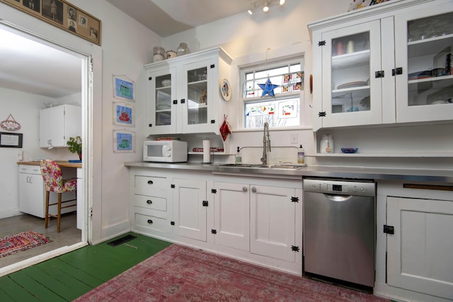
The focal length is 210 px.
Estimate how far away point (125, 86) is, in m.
2.71
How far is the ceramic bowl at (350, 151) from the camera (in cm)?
202.7
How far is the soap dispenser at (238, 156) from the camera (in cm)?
260.0
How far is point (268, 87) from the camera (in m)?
2.53
